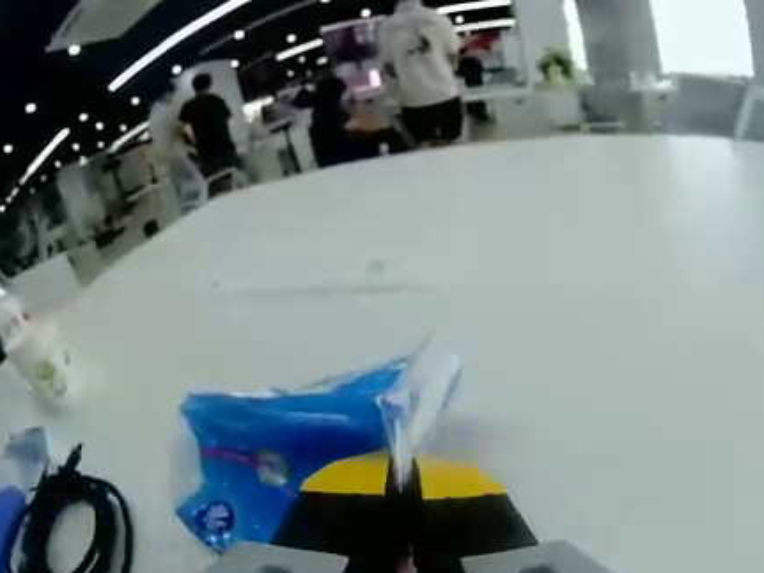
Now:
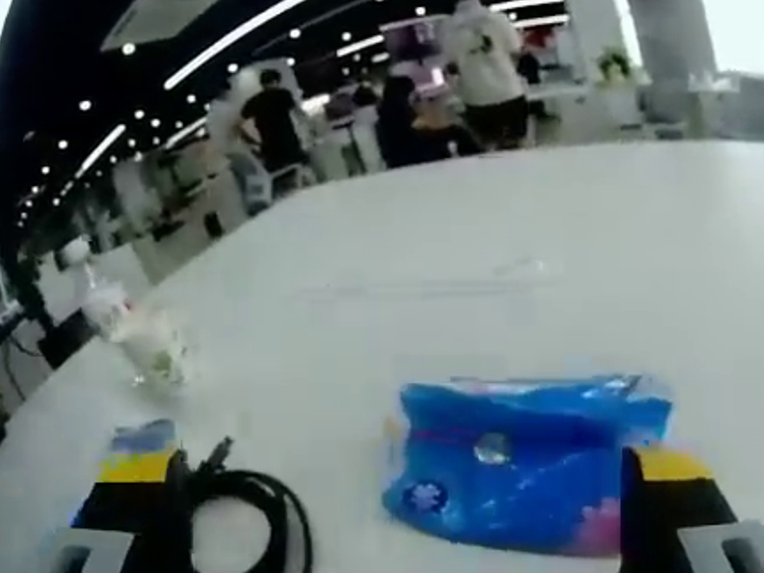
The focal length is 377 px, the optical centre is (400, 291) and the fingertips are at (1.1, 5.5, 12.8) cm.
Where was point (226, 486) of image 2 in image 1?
[77, 490]
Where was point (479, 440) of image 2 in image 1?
[258, 458]
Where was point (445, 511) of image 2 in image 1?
[229, 534]
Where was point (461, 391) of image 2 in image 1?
[238, 401]
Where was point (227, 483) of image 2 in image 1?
[77, 487]
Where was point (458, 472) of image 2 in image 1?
[244, 492]
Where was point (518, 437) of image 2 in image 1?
[296, 452]
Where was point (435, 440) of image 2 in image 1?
[225, 457]
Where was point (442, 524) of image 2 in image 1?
[226, 546]
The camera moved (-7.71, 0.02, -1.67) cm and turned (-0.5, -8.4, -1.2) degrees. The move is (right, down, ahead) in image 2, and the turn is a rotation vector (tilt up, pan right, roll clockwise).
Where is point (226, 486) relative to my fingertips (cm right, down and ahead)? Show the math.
Same point in image 1: (77, 490)
Lens distortion: too large to triangulate
Depth ≈ 19.0 cm
Right of the camera ≈ -10.7 cm
Down from the camera ≈ 11.9 cm
Offset = (right, down, depth) - fingertips = (-10.7, 11.9, 19.0) - (1.1, 5.5, 12.8) = (-11.8, 6.4, 6.2) cm
Between the fingers? no
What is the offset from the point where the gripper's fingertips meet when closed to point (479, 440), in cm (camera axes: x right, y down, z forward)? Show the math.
Same point in image 1: (258, 458)
Lens distortion: too large to triangulate
Depth ≈ 16.7 cm
Right of the camera ≈ 3.8 cm
Down from the camera ≈ 7.1 cm
Offset = (right, down, depth) - fingertips = (3.8, 7.1, 16.7) - (1.1, 5.5, 12.8) = (2.7, 1.6, 3.9) cm
Between the fingers? no
